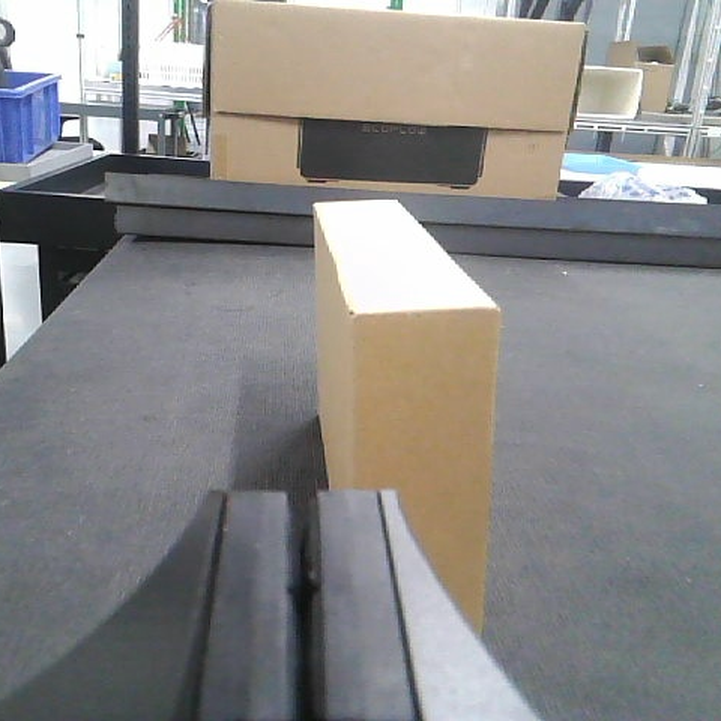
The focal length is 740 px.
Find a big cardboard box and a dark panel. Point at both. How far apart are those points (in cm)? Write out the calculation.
Big cardboard box: at (395, 69), depth ≈ 89.2 cm
Dark panel: at (391, 153), depth ≈ 93.3 cm
Gap in the image plane ≈ 9.0 cm
Depth gap = 93.3 - 89.2 = 4.1 cm
Total distance = sqrt(gap in the image plane^2 + depth gap^2) = sqrt(9.0^2 + 4.1^2) = 9.9 cm
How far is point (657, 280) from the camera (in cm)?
90.3
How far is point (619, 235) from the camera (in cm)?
94.7
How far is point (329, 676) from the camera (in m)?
0.076
